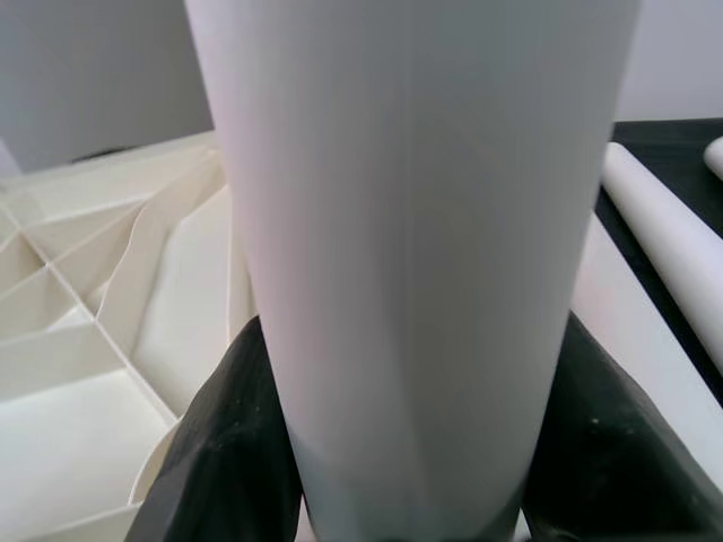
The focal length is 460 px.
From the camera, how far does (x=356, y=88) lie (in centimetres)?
4.7

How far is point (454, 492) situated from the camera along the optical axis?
58 mm

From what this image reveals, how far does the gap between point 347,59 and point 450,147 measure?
0.014 m

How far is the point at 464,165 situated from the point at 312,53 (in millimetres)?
20

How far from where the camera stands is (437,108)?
0.048m

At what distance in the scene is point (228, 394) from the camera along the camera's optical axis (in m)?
0.062

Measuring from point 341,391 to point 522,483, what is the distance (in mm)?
31

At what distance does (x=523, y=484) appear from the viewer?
64 mm

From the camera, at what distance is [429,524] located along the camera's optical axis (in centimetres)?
6.0

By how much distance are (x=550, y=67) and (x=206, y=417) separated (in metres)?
0.058

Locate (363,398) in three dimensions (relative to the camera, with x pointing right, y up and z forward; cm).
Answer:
(0.0, -1.6, 5.4)

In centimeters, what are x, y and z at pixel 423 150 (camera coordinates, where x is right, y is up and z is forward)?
(0.6, 1.2, 5.0)

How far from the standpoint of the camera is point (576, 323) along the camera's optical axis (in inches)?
2.75

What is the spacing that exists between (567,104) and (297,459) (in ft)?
0.188

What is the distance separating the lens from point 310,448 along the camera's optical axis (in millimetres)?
61

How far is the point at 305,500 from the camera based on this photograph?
69mm

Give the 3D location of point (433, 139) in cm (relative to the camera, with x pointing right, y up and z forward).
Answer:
(0.7, 1.4, 4.9)

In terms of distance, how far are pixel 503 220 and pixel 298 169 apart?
2.5 centimetres
